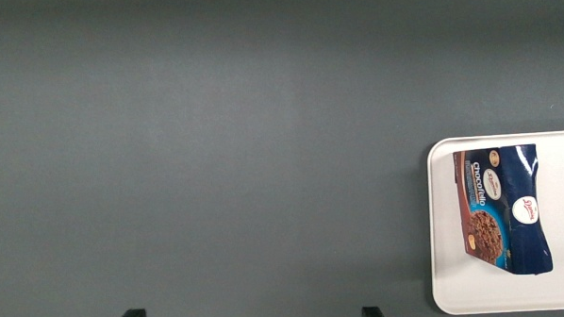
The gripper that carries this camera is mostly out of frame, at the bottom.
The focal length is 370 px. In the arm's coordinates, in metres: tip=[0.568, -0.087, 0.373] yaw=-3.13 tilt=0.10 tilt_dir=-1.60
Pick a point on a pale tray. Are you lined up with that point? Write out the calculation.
Pale tray: pixel (444, 270)
Spot straight below the gripper: (267, 212)
Gap right in the picture ≈ 0.239 m
Gap up in the picture ≈ -0.082 m
Picture right, in the arm's axes = (cos(yaw), sin(yaw)) = (cos(-3.13), sin(-3.13)) = (-1.000, -0.012)
Picture up, in the arm's axes = (-sin(yaw), cos(yaw)) = (0.012, -1.000)
Move = gap right · picture right + gap up · picture up = 0.239 · (-1.000, -0.012) + (-0.082) · (0.012, -1.000) = (-0.240, 0.079) m
Goal = tip + move = (0.568, -0.087) + (-0.240, 0.079) = (0.328, -0.008) m
Length of the move = √((-0.240)² + 0.079²) = 0.253 m
Lined up (within 0.02 m)? 0.253 ≥ 0.02, so no
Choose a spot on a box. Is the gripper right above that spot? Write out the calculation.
Box: pixel (505, 208)
Spot straight below the gripper: (267, 212)
Gap right in the picture ≈ 0.229 m
Gap up in the picture ≈ 0.019 m
Picture right, in the arm's axes = (cos(yaw), sin(yaw)) = (cos(-3.13), sin(-3.13)) = (-1.000, -0.012)
Picture up, in the arm's axes = (-sin(yaw), cos(yaw)) = (0.012, -1.000)
Move = gap right · picture right + gap up · picture up = 0.229 · (-1.000, -0.012) + 0.019 · (0.012, -1.000) = (-0.229, -0.022) m
Goal = tip + move = (0.568, -0.087) + (-0.229, -0.022) = (0.339, -0.109) m
Length of the move = √((-0.229)² + (-0.022)²) = 0.230 m
Lined up (within 0.02 m)? 0.230 ≥ 0.02, so no
